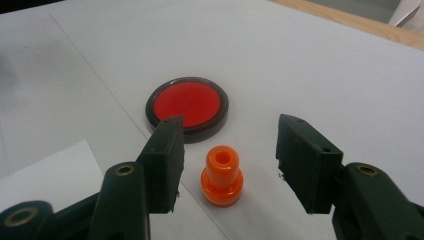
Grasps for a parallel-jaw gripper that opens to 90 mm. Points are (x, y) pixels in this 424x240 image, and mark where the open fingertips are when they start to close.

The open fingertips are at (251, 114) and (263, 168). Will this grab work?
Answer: No

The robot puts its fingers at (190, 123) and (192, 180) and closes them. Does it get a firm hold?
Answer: No

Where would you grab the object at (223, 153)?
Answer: [[183, 185], [260, 187]]

